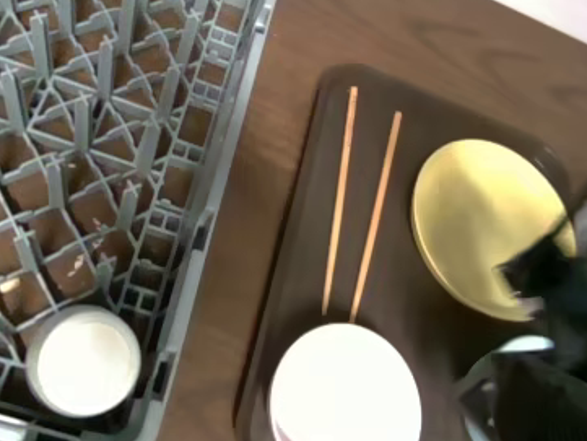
Query: Find out if pixel x=270, y=339 is farther than 34 centimetres from the camera
Result: yes
Query: Compute the norm of the vector from pixel x=547, y=134 to pixel x=465, y=166. No need to be exact. Don't use digits.
Result: fourteen centimetres
Query: Let me check the distance from pixel x=77, y=212 to pixel x=91, y=314. No need to be exact. Don't use digits.
Result: thirteen centimetres
Query: How far back from the lens is pixel x=91, y=314? No need to be exact. Don't use digits.
Result: thirty centimetres
Query: Quick one: pixel x=300, y=152 nearer the lens than pixel x=77, y=212?
Result: no
Query: Measure how far pixel x=234, y=305 and pixel x=300, y=152 are from each other. No need to be exact. Don't use digits.
Result: sixteen centimetres
